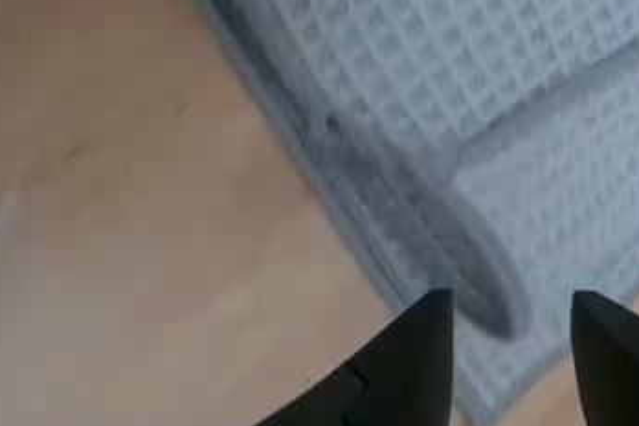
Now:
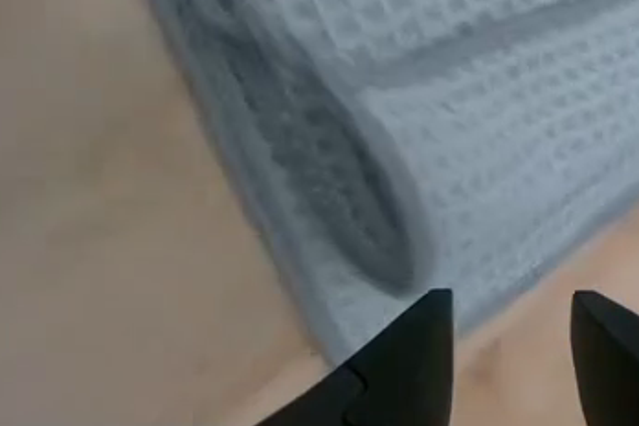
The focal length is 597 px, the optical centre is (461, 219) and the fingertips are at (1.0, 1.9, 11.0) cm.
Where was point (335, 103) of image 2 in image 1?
[429, 190]
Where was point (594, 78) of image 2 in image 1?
out of view
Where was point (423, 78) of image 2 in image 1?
[505, 147]
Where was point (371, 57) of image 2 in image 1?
[457, 137]
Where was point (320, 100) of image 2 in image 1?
[417, 185]
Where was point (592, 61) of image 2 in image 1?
out of view
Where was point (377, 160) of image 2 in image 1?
[470, 234]
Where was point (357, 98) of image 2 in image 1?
[447, 184]
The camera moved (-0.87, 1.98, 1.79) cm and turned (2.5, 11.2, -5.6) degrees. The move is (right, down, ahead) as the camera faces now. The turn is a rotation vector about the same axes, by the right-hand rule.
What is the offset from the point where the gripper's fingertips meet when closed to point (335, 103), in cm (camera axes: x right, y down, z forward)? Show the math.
Match in image 1: (429, 190)
Lens distortion: small
With the camera's turn undone = (429, 190) rotated by (-2.5, -11.2, 5.6) degrees = (311, 207)
Shift in y = 207 − 103 = 104 px
Pixels from centre = 207 − 219 = -12 px
Depth = (focal length × move down − pixels from centre × move ahead) ÷ shift = (597 × 1.98 − (-12) × 1.79) ÷ 104 = (1182.06 − (-21.48)) ÷ 104 = 1203.54 ÷ 104 = 11.6 cm
Right of the camera = (x − centre x) × depth ÷ focal length = (335 − 461) × 11.6 ÷ 597 = -2.4 cm
Down from the camera = (y − centre y) × depth ÷ focal length = (103 − 219) × 11.6 ÷ 597 = -2.3 cm
From the fingertips = (right, down, depth) − fingertips = (-2.4, -2.3, 11.6) − (1.0, 1.9, 11.0) = (-3.4, -4.2, 0.6) cm
Between the fingers? no
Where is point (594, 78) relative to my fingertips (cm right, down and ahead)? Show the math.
Match in image 1: out of view, so can't triangulate
Depth by eye ≈ 17.5 cm
Right of the camera = (x − centre x) × depth ÷ focal length = (594 − 461) × 17.5 ÷ 597 = 3.9 cm
Down from the camera = (y − centre y) × depth ÷ focal length = (78 − 219) × 17.5 ÷ 597 = -4.1 cm
From the fingertips = (right, down, depth) − fingertips = (3.9, -4.1, 17.5) − (1.0, 1.9, 11.0) = (2.9, -6.0, 6.5) cm
Between the fingers? no
